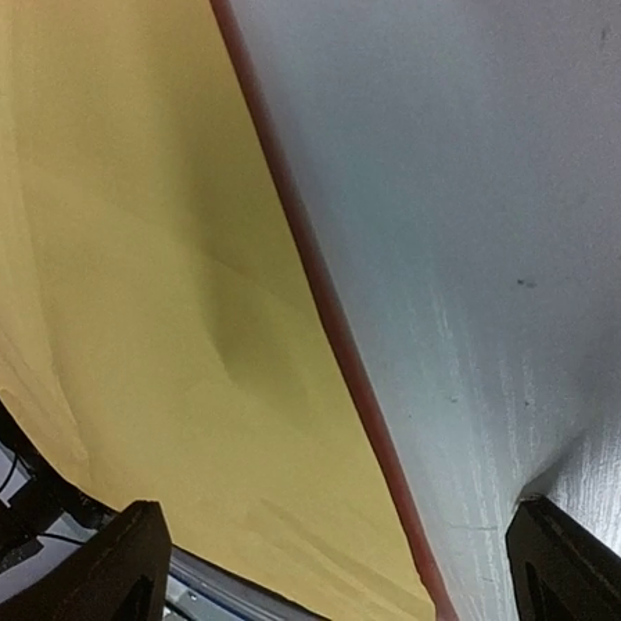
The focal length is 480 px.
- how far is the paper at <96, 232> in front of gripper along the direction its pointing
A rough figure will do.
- Estimated 5 centimetres.
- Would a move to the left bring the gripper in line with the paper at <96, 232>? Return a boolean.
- true
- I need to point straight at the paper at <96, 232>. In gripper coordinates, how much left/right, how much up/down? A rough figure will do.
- Move 7 centimetres left and 5 centimetres up.
